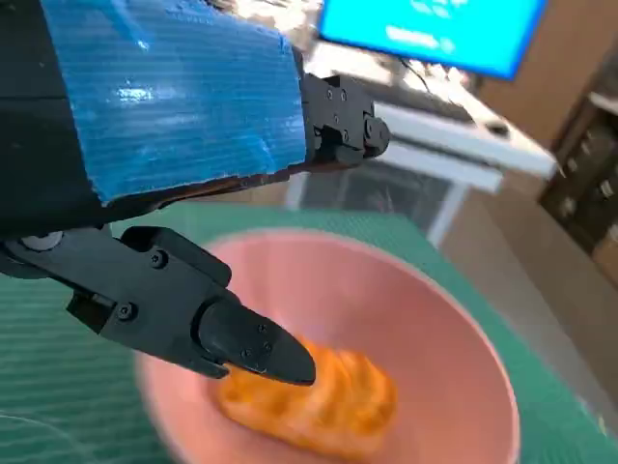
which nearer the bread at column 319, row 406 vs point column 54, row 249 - Point column 54, row 249.
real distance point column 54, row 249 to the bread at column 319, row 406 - 0.6 ft.
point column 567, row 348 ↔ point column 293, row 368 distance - 6.1 ft.
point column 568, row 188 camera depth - 8.6 ft.
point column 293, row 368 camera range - 0.4 ft.
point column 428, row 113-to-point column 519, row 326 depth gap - 1.8 ft.
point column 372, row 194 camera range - 4.7 ft.
